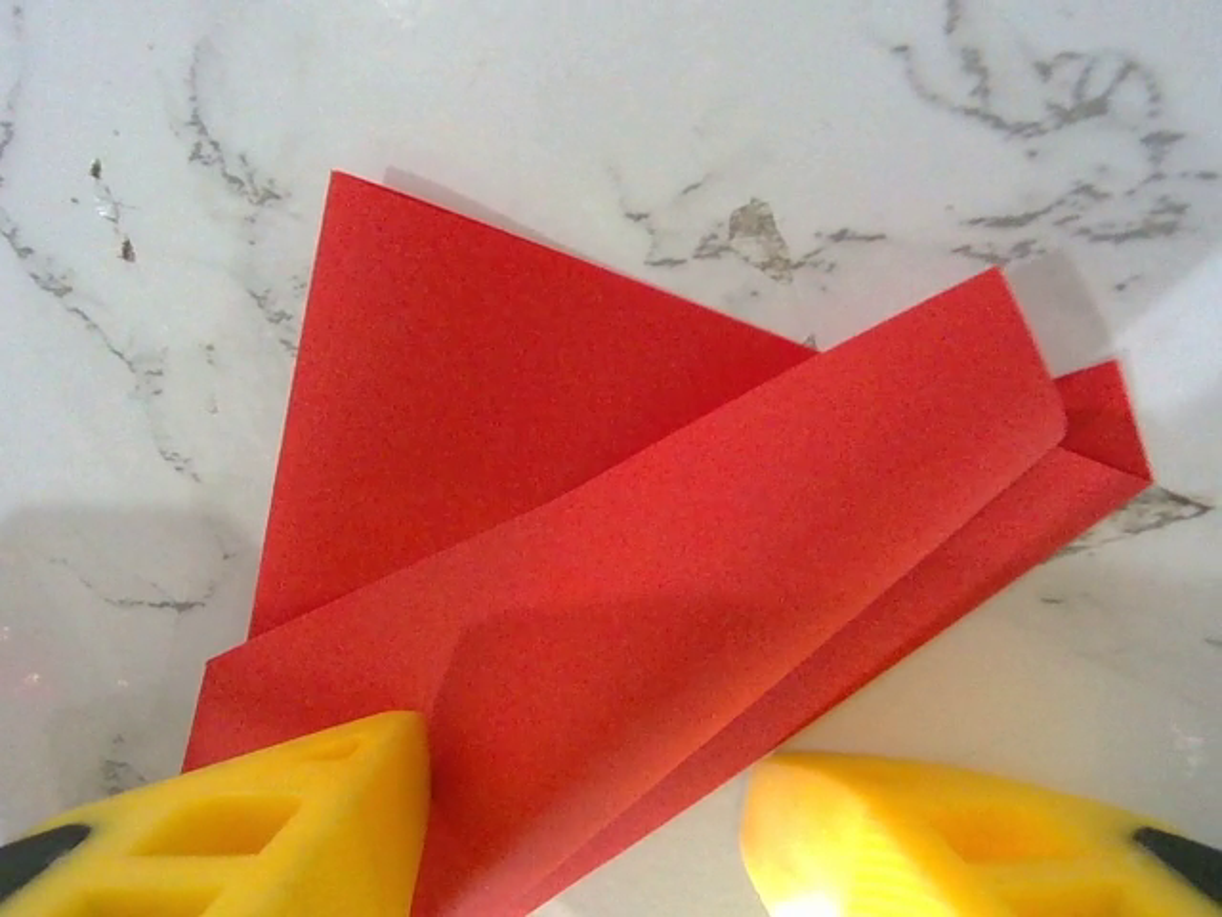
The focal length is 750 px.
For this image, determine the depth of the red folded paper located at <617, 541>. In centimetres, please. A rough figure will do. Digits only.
8
